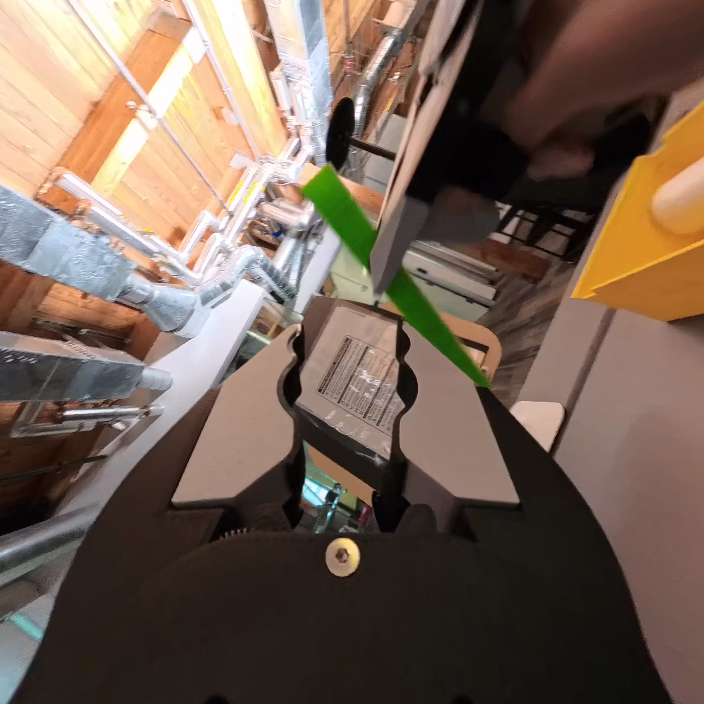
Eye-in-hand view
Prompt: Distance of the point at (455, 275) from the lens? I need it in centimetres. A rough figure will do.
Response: 423 centimetres

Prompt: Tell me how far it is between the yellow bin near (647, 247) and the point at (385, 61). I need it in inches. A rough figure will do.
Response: 193 inches

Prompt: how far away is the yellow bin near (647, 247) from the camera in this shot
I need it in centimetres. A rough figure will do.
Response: 37 centimetres

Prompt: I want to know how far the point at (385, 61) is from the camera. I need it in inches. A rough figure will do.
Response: 148 inches

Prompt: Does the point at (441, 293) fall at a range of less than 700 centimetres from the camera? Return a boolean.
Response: true

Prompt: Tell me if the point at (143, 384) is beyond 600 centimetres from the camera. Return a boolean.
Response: false

